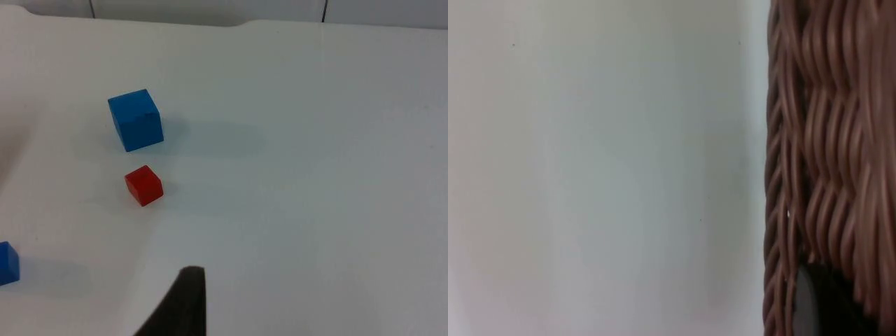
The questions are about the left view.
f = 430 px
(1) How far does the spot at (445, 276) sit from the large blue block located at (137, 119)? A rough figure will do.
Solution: Around 36 cm
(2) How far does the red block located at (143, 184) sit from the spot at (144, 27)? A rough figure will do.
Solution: Around 36 cm
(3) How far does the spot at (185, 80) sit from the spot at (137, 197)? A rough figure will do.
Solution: Around 23 cm
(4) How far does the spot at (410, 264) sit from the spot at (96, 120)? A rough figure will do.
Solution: Around 41 cm
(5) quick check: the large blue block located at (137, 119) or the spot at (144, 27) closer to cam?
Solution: The large blue block located at (137, 119)
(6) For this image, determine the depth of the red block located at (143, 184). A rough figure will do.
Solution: Around 46 cm
